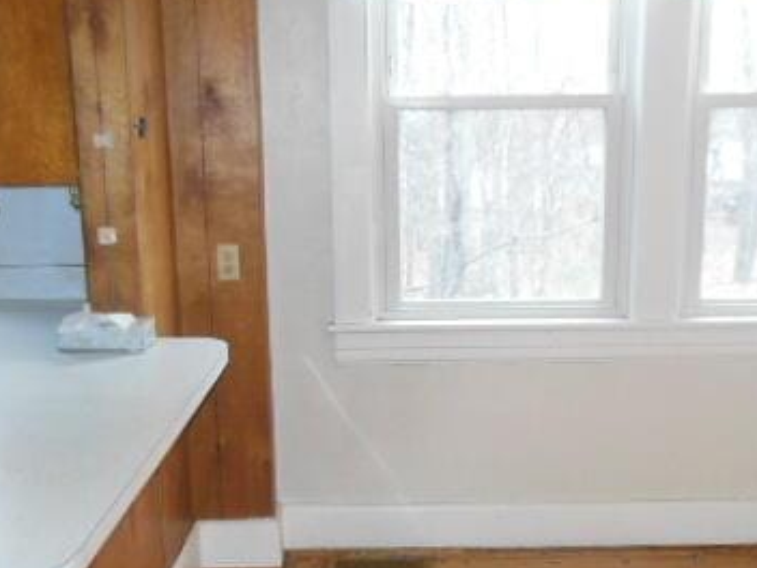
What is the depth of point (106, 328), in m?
2.348
